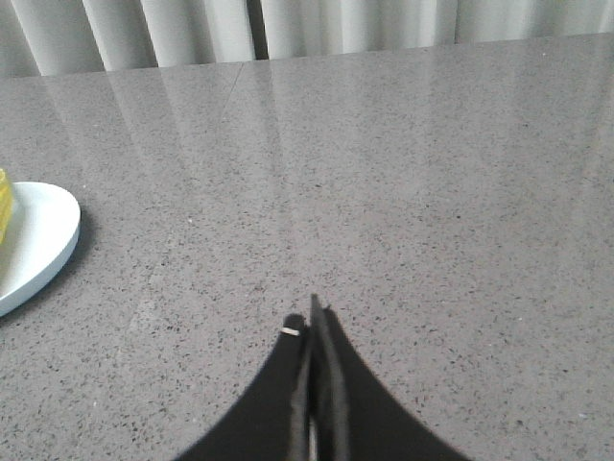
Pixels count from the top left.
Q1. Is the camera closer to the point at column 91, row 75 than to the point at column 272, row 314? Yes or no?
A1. no

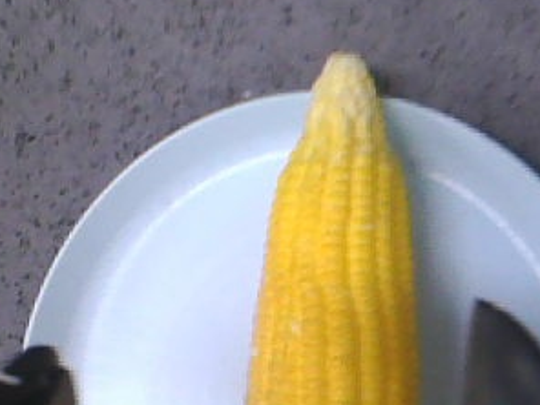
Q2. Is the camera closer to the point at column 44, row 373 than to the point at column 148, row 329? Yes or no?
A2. yes

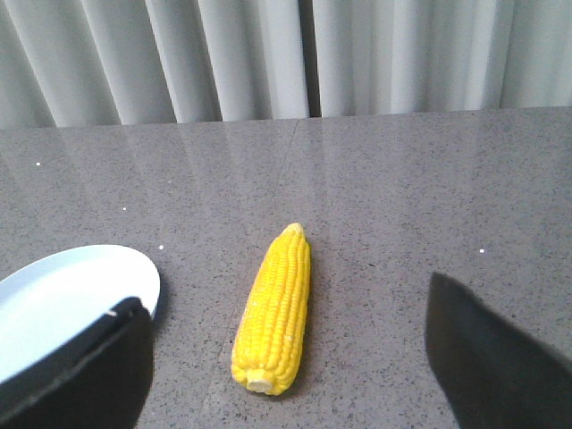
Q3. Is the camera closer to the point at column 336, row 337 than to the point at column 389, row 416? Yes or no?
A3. no

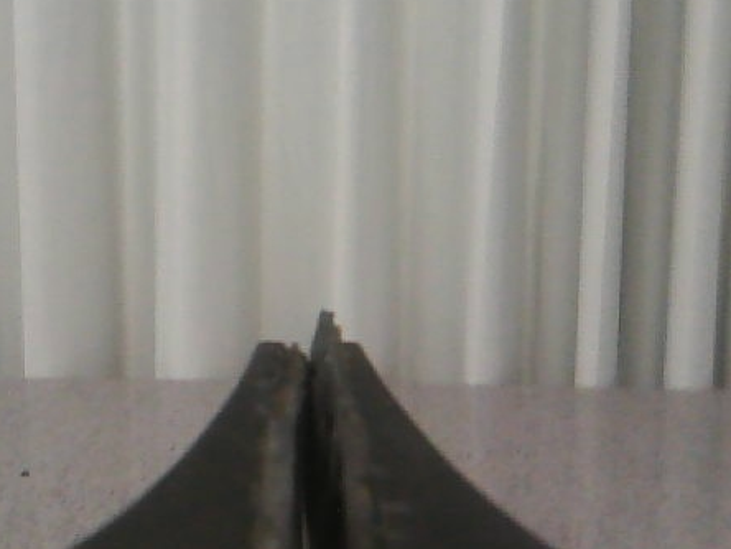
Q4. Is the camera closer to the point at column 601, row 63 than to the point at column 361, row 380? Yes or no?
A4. no

